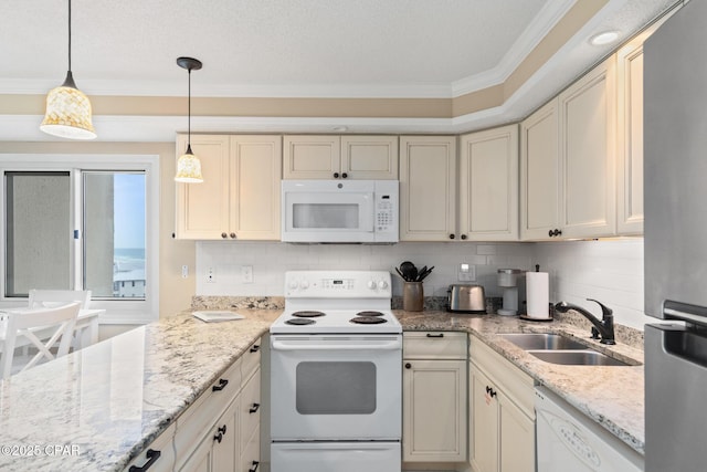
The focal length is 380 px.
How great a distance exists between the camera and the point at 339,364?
2293 mm

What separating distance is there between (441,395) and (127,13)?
262cm

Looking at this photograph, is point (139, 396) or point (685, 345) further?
point (139, 396)

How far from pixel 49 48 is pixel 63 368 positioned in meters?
1.76

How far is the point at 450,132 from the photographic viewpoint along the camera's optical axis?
2.64 meters

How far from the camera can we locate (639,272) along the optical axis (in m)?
1.73

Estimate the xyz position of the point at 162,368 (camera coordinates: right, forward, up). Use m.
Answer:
(-0.73, 1.44, -0.50)

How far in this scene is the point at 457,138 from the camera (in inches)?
104

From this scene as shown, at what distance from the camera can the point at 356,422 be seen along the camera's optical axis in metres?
2.27

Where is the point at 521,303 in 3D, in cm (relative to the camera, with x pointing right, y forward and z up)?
(125, 280, -50)

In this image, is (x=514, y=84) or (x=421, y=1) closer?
(x=421, y=1)

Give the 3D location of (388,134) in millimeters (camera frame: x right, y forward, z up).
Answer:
(245, 2664, 717)

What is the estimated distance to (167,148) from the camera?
3004 millimetres

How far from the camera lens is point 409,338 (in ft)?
7.65

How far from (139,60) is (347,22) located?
1.27 meters

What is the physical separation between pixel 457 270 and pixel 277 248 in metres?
1.41

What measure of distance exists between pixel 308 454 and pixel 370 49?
7.79ft

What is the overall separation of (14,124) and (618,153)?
3511mm

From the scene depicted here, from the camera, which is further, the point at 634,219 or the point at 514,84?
the point at 514,84

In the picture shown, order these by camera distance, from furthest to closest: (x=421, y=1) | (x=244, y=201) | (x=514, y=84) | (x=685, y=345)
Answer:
(x=244, y=201) → (x=514, y=84) → (x=421, y=1) → (x=685, y=345)

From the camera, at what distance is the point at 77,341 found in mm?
2848

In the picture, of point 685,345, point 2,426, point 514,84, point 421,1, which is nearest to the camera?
point 685,345

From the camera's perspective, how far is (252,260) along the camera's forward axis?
9.68 ft
